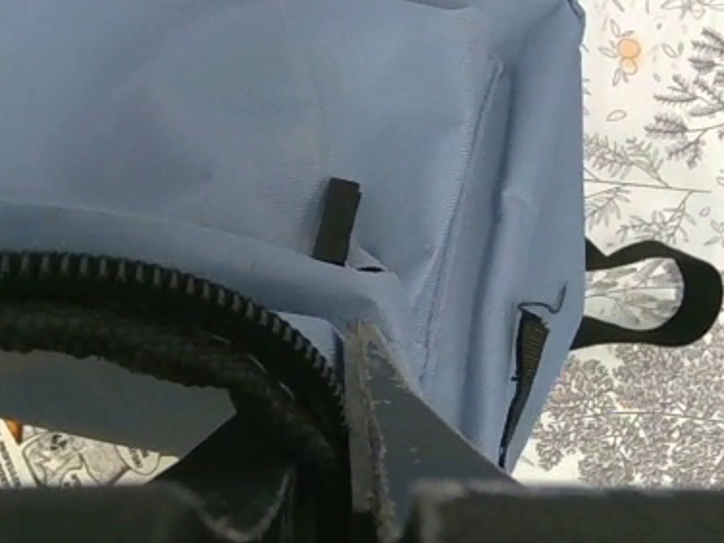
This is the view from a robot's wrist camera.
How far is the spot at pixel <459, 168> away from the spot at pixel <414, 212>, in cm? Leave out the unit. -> 2
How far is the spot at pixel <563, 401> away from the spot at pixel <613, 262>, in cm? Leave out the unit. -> 8
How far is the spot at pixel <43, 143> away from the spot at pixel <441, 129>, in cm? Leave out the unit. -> 12
